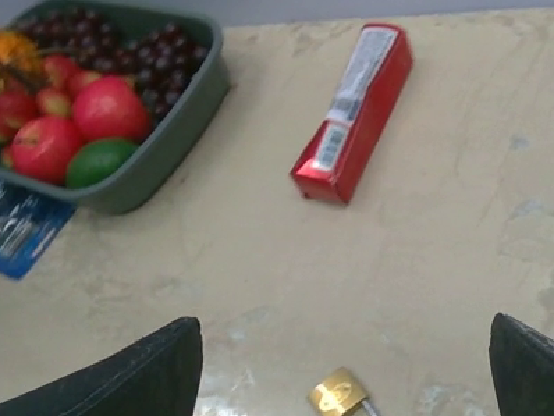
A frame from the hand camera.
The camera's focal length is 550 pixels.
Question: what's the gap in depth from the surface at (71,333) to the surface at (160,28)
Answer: 150 mm.

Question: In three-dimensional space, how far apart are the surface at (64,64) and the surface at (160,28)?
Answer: 115 mm.

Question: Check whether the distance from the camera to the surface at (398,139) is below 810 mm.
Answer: Yes.

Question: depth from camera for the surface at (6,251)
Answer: 622 mm.

